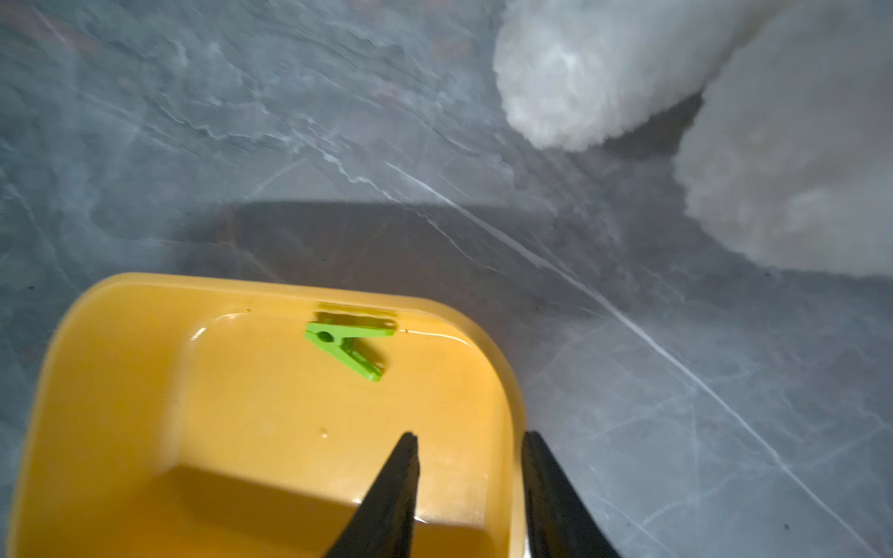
Do I correct left or right to get aligned with the green clothespin?
left

how far do I still have to push forward to be even with the green clothespin
No need to be exact.
87 mm

